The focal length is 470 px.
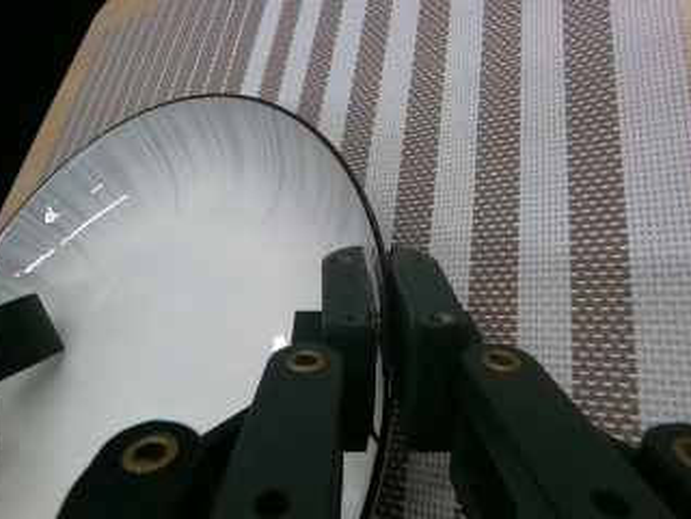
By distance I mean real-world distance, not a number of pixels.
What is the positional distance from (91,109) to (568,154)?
258mm

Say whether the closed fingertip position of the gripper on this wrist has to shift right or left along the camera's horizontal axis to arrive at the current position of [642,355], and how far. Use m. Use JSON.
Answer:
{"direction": "right", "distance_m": 0.051}

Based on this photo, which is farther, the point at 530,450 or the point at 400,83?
the point at 400,83

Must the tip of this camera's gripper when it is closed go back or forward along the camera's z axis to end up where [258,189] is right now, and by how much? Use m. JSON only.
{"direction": "forward", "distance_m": 0.030}

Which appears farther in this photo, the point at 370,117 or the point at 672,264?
the point at 370,117

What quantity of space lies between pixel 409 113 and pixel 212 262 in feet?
0.257

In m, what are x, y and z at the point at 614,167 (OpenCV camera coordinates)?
(0.062, -0.021, 0.109)

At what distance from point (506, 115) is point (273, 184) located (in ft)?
0.223

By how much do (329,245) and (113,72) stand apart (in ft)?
0.759

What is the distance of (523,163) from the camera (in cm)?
12.1

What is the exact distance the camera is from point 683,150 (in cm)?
10.4

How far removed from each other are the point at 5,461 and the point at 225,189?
121mm

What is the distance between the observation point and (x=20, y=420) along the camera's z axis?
0.165 meters

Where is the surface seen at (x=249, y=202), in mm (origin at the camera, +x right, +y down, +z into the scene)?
(-30, -18, 147)

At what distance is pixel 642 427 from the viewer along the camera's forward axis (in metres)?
0.088

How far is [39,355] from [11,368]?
0.038 feet

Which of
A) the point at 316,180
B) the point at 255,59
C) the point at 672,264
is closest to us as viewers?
the point at 672,264

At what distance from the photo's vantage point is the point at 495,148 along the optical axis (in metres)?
0.126

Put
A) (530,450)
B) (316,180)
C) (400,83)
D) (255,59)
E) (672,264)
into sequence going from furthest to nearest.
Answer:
(255,59) > (400,83) > (316,180) > (672,264) > (530,450)

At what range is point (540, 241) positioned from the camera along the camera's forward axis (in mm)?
111

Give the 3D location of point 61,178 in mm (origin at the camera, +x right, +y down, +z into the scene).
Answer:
(-107, -30, 174)

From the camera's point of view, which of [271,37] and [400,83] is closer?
[400,83]

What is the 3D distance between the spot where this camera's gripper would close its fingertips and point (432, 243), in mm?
23

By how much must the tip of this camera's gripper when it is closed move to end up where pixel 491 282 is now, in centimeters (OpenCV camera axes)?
(2.8, -0.1, 0.0)

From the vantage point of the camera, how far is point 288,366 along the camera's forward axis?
0.208ft

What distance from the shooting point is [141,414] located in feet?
0.450

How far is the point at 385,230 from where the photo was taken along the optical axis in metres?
0.134
